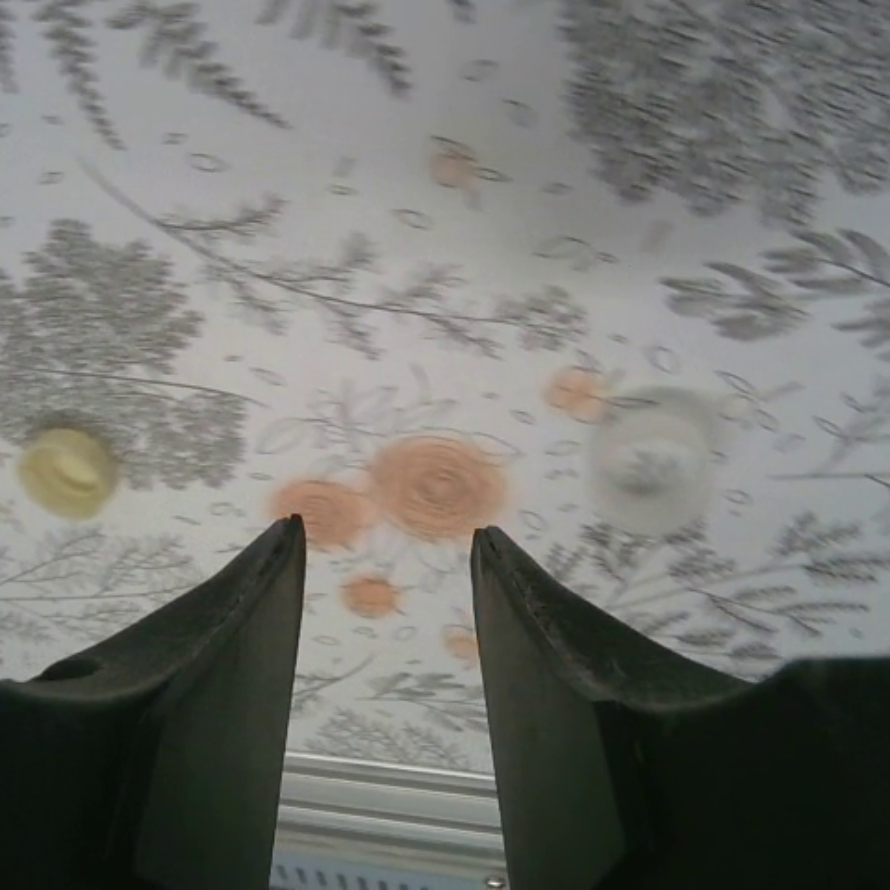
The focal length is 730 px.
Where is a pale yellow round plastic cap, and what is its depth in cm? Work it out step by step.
Location: (67, 471)
Edge pixels: (28, 445), (106, 498)
Apparent size = √((106 − 28)² + (498 − 445)²) = 94 px
Real size ≈ 3.0 cm
Depth = focal length × real size ÷ apparent size = 730 × 3.0 ÷ 94 = 23.3 cm
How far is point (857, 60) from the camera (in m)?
0.140
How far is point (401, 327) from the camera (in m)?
0.191
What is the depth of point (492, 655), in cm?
11.2
